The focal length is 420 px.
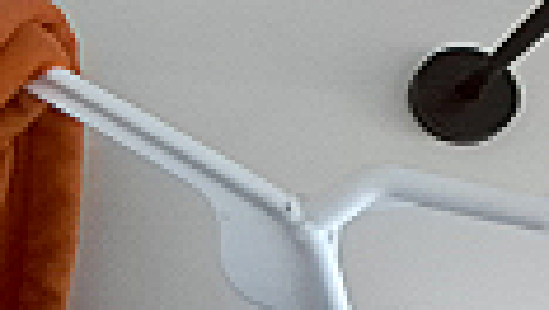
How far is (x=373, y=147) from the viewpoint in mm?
210

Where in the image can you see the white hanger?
[293, 232]

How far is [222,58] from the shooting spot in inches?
8.66

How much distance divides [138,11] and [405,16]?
14.2 centimetres

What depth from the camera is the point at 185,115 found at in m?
0.21

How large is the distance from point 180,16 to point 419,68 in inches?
4.97

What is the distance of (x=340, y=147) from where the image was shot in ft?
0.69

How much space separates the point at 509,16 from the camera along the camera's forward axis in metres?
0.23

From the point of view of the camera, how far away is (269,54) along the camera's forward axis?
222 millimetres

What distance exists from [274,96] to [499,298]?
0.446ft

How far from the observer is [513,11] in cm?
23.3

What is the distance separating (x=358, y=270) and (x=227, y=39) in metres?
0.13

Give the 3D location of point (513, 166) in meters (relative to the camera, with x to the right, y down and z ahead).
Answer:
(0.112, 0.006, 0.213)

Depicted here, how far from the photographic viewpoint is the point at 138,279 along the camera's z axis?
0.19 m

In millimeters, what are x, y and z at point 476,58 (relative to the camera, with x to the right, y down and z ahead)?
(97, -47, 220)
